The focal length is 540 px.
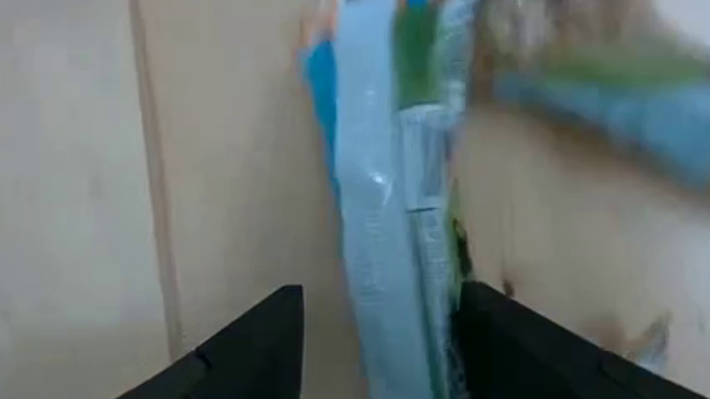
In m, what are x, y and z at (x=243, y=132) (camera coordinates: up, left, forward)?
(0.015, 0.025, 0.122)

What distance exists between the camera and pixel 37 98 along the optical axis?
0.382ft

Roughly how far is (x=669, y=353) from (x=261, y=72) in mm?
115

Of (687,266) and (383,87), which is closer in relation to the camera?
(383,87)

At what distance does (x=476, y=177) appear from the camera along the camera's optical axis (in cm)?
12.7

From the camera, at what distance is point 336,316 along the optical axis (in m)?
0.117

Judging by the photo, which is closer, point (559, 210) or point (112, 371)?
point (112, 371)

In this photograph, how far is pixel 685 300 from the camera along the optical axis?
129 millimetres

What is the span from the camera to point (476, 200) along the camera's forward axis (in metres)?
0.126

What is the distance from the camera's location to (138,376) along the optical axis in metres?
0.109

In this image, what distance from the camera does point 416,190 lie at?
0.321ft

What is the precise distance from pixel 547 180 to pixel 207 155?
8.0cm

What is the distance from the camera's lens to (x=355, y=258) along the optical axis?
0.100m

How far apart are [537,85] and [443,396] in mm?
68

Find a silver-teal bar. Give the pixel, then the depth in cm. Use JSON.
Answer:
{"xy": [396, 261], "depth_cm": 9.8}

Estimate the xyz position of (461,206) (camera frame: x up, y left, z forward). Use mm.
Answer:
(-2, -24, 125)

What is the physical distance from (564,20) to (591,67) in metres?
0.011

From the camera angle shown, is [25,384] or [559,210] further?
[559,210]
